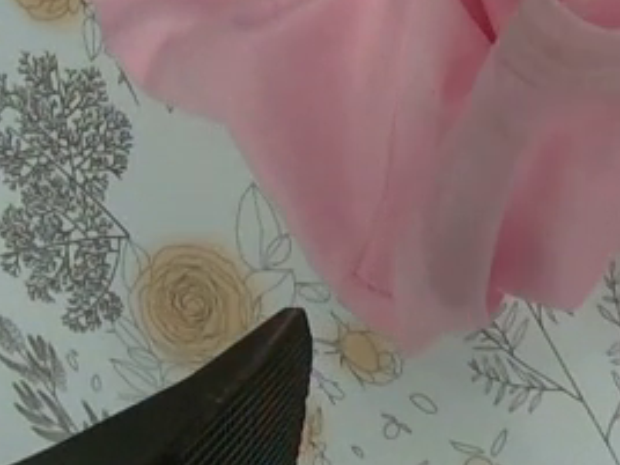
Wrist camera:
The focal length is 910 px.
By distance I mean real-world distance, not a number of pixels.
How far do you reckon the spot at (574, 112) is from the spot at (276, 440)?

74mm

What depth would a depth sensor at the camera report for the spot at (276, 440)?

126mm

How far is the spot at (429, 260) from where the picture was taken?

190mm

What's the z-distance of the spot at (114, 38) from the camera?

249mm

